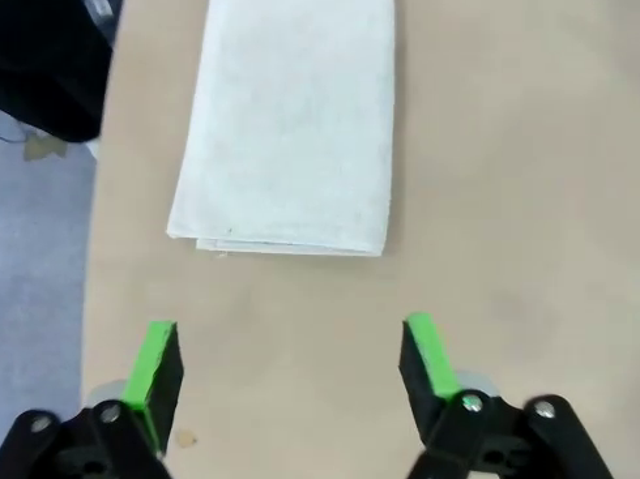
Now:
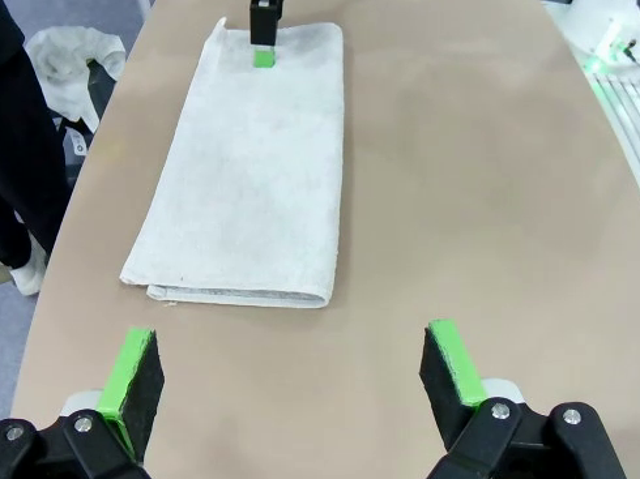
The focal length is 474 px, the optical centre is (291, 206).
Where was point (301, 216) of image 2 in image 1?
[350, 152]
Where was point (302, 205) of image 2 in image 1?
[351, 139]
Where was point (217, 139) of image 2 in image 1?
[250, 56]
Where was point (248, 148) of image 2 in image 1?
[287, 67]
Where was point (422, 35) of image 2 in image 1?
out of view
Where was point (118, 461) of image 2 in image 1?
on the gripper
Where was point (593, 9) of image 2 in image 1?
out of view
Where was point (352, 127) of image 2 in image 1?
[402, 35]
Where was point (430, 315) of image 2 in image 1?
[483, 267]
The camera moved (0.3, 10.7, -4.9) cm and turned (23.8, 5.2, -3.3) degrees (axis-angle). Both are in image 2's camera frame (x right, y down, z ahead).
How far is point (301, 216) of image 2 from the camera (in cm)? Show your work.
Same point in image 1: (350, 152)
Lens distortion: small
Without the rotation = (350, 152) rotated by (-23.8, -5.2, 3.3) degrees = (305, 356)
Parallax in y = 356 - 216 = 140 px
Pixels from centre = 356 - 206 = 150 px
Depth = (focal length * move down - pixels from centre * move ahead) / parallax = (474 * 10.7 - 150 * (-4.9)) / 140 = (5071.8 - (-735)) / 140 = 5806.8 / 140 = 41.5 cm
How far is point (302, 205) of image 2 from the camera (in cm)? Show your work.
Same point in image 1: (351, 139)
Lens distortion: small
Without the rotation = (351, 139) rotated by (-23.8, -5.2, 3.3) degrees = (306, 342)
Parallax in y = 342 - 205 = 137 px
Pixels from centre = 342 - 206 = 136 px
Depth = (focal length * move down - pixels from centre * move ahead) / parallax = (474 * 10.7 - 136 * (-4.9)) / 137 = (5071.8 - (-666.4)) / 137 = 5738.2 / 137 = 41.9 cm
